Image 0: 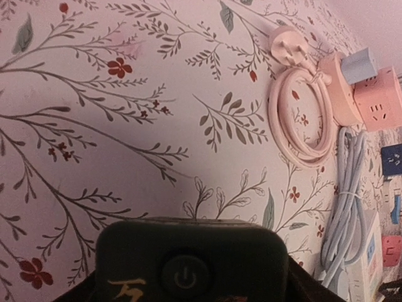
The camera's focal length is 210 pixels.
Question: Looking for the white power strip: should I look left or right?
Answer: right

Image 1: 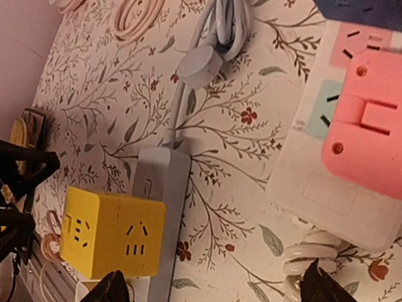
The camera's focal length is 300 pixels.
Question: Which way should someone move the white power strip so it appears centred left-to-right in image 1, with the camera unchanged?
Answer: left

